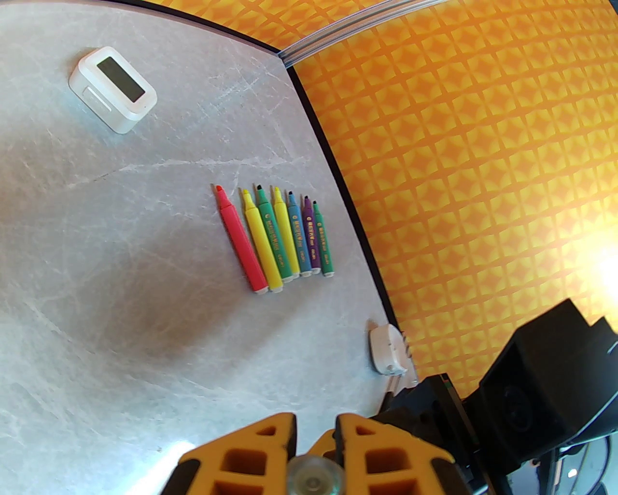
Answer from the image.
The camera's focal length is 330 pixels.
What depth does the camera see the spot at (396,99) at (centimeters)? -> ~61.0 centimeters
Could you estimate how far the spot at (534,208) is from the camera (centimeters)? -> ~56.5 centimeters
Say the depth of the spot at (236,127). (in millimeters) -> ~391 millimeters
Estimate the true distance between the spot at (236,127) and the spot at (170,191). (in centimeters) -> ~16.4 centimeters
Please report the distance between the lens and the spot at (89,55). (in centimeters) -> ~17.9 centimeters
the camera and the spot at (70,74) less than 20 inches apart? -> yes
